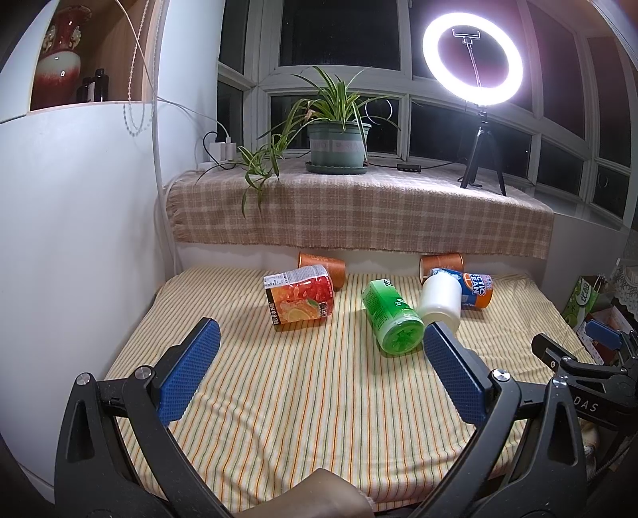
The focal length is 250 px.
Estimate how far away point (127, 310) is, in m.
0.370
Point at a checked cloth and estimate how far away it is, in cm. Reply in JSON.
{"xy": [359, 207], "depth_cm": 45.3}
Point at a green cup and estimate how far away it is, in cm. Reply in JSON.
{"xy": [393, 317], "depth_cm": 30.8}
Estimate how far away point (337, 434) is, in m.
0.216
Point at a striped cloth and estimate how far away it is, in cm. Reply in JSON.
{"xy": [279, 399], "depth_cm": 25.8}
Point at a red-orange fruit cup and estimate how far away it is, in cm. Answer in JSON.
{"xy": [299, 297], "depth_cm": 34.7}
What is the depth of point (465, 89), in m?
0.400
